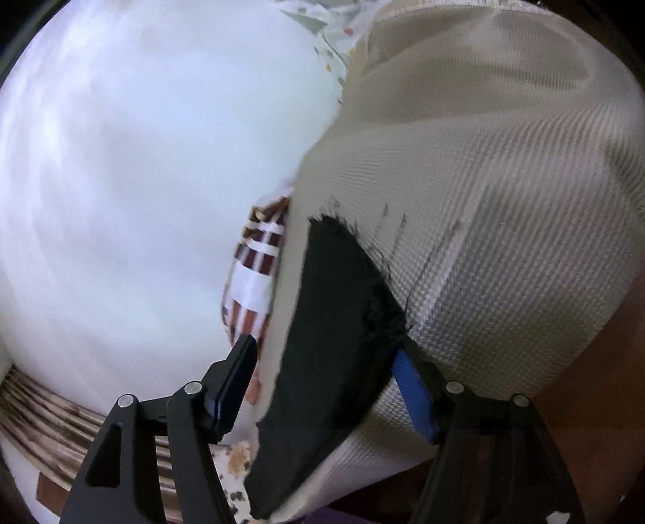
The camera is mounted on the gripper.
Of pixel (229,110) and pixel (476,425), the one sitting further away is pixel (229,110).
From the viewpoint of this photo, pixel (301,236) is 431 millimetres away.
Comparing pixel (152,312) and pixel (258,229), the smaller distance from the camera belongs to pixel (258,229).
